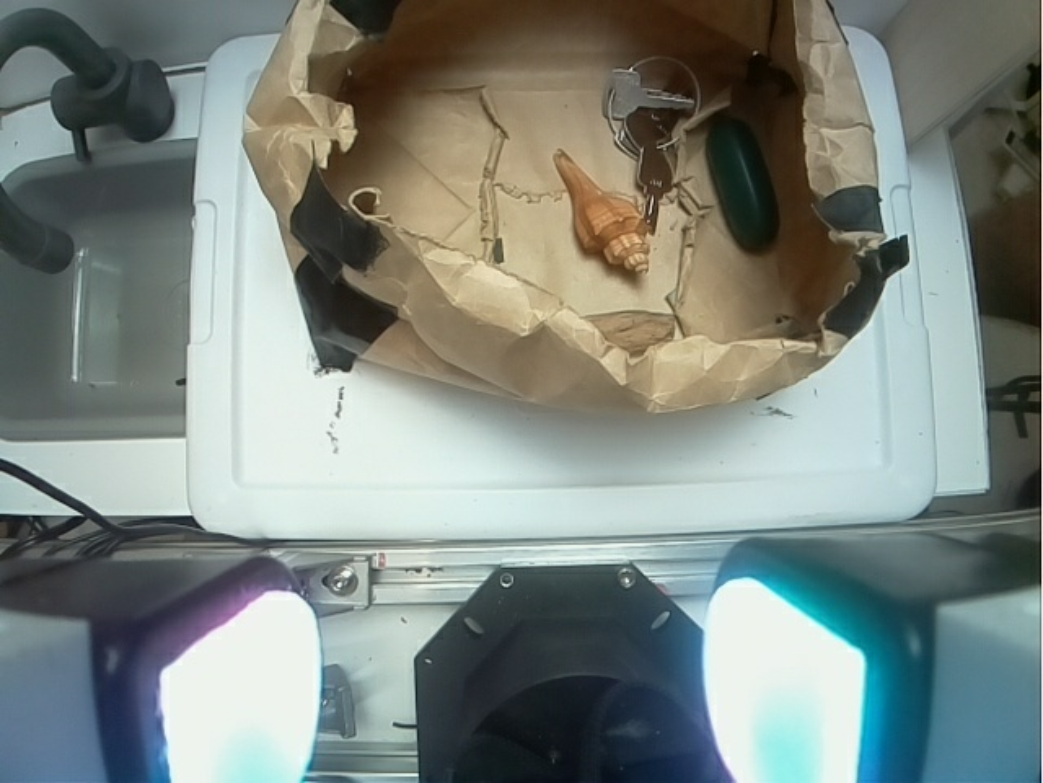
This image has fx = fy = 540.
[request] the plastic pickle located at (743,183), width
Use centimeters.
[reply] To fit around the plastic pickle located at (743,183), the fingers should spread 2.9 centimeters.
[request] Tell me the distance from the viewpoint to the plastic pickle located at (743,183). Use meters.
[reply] The plastic pickle located at (743,183) lies at roughly 0.277 meters from the camera.
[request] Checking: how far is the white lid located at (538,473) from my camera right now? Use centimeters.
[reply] The z-distance from the camera to the white lid located at (538,473) is 28.7 centimeters.
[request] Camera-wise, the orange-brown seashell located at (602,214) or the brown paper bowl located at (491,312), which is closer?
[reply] Comparing the orange-brown seashell located at (602,214) with the brown paper bowl located at (491,312), the nearer to the camera is the brown paper bowl.
